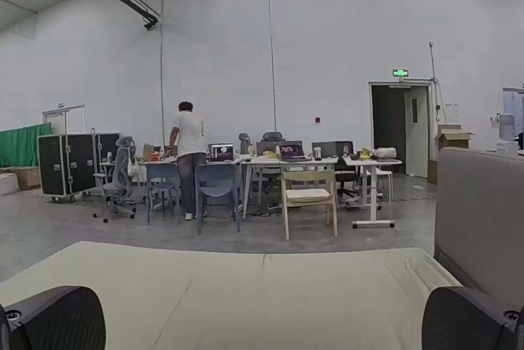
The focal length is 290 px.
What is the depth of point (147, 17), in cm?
560.9
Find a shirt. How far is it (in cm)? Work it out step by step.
Pixel: (189, 125)
Edge pixels: (187, 111), (192, 152)
Apparent size = sqrt((192 - 187)^2 + (152 - 111)^2) = 41 px
Actual size: about 56.3 cm
Depth = focal length * actual size / apparent size = 290 * 56.3 / 41 = 398.2 cm
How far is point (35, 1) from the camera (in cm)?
578.2
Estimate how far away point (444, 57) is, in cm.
545.4
